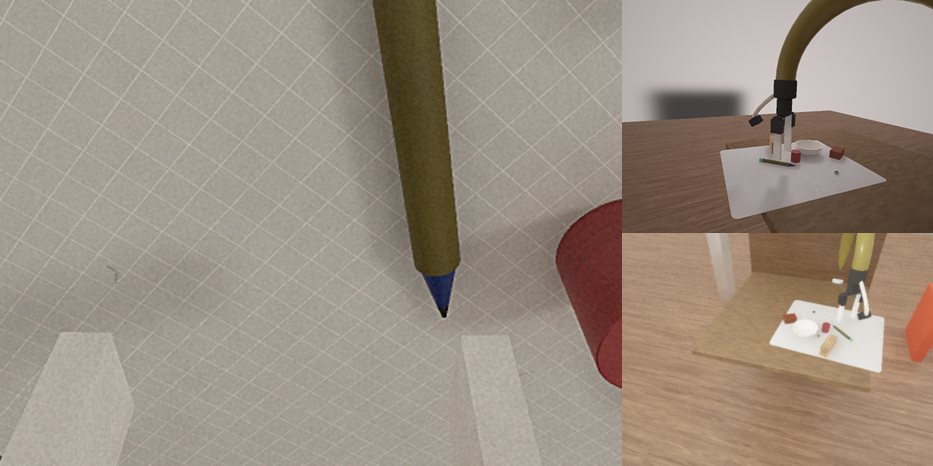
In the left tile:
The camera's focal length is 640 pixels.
- The marker: still ahead of the fingertips after they advance 6 centimeters in the direction they face? Return a boolean.
- False
- Relative to my fingertips, how far to the side is the marker?
- Right: 2.8 centimeters.
